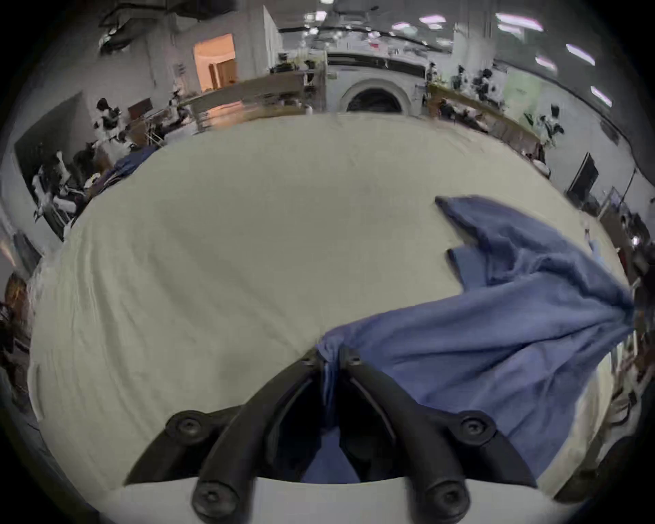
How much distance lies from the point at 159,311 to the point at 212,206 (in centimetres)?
15.5

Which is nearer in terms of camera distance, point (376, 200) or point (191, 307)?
point (191, 307)

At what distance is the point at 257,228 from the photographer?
8.00 inches

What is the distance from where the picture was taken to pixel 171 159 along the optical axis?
0.384 meters

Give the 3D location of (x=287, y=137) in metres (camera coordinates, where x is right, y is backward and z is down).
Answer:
(-0.094, -0.382, -0.289)

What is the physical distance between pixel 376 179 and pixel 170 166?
1.623 feet

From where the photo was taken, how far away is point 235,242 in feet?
0.629

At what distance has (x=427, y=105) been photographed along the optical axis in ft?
2.818

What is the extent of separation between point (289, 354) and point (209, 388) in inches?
2.80

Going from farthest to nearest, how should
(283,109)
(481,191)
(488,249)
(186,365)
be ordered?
1. (283,109)
2. (481,191)
3. (488,249)
4. (186,365)

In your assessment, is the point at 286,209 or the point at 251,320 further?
the point at 286,209

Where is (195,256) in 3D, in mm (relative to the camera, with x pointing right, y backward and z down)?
(-144, -181, -7)

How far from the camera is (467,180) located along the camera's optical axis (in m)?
0.284

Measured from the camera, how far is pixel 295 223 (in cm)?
20.7

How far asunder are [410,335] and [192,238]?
251 mm

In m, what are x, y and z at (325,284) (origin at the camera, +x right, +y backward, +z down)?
(-0.002, -0.165, 0.019)

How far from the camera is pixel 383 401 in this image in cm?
8.4

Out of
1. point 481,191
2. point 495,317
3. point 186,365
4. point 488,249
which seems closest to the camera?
point 186,365

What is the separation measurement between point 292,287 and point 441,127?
755 mm

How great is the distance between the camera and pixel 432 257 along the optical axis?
7.18 inches

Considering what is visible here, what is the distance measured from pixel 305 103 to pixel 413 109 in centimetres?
70.9

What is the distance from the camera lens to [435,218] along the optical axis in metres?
0.216

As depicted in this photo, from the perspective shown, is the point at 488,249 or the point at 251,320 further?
the point at 488,249
